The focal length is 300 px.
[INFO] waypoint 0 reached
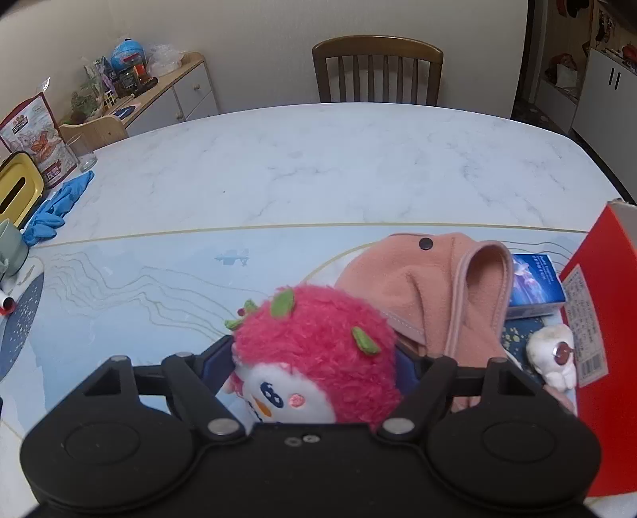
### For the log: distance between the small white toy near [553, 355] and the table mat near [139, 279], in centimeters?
~36.8 cm

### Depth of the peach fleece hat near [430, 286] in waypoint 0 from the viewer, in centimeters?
~17.9 cm

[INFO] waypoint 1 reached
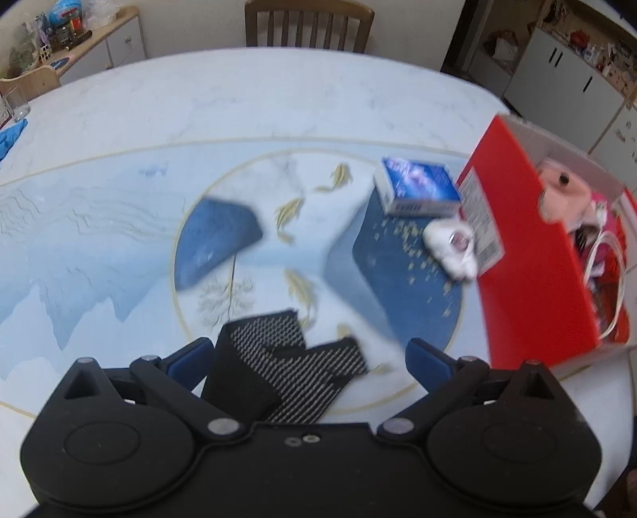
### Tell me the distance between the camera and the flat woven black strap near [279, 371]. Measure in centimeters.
~17.2 cm

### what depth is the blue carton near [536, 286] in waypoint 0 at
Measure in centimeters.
~18.4 cm

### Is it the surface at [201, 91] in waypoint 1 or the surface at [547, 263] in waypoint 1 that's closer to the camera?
The surface at [547, 263] in waypoint 1

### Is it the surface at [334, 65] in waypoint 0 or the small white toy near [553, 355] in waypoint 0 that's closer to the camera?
The small white toy near [553, 355] in waypoint 0

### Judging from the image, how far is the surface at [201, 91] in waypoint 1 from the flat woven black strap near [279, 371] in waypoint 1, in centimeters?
~35.7 cm

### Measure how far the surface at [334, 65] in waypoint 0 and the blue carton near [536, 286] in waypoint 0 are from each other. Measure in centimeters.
~96.2 cm

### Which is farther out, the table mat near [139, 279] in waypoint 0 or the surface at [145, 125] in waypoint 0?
The surface at [145, 125] in waypoint 0

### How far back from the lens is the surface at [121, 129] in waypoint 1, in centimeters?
~27.9 cm

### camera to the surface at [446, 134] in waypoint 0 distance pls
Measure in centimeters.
~35.9 cm

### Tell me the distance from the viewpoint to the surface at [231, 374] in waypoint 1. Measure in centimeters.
~16.6 cm

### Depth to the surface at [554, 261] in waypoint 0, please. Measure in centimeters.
~22.3 cm

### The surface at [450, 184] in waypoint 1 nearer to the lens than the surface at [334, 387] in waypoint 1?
No

